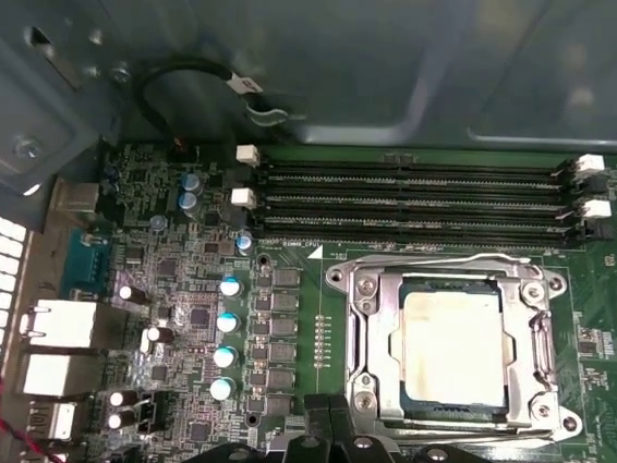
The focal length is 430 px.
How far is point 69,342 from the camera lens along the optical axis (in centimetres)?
15.4

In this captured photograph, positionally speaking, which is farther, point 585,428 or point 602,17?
point 585,428

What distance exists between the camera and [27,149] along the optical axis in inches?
5.26

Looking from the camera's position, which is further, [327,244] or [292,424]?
[327,244]

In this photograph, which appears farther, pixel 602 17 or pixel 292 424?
pixel 292 424

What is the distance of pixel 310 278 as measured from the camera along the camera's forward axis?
0.188 m

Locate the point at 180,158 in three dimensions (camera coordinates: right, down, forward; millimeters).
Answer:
(-61, -35, 206)

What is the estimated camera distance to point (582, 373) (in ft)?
0.575

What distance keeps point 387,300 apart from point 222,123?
0.104 metres

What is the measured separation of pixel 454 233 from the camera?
0.627ft

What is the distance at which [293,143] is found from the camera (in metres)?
0.207

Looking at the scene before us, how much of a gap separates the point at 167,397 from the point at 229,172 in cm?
10.2

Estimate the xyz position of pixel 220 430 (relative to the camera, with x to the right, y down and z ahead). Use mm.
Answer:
(-35, 80, 172)

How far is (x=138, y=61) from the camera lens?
0.154m

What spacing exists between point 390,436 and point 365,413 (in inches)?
0.53

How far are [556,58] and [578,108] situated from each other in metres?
0.037

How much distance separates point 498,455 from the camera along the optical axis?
16.6 centimetres

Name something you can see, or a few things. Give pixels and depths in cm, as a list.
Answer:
- cpu [452,344]: 17.2 cm
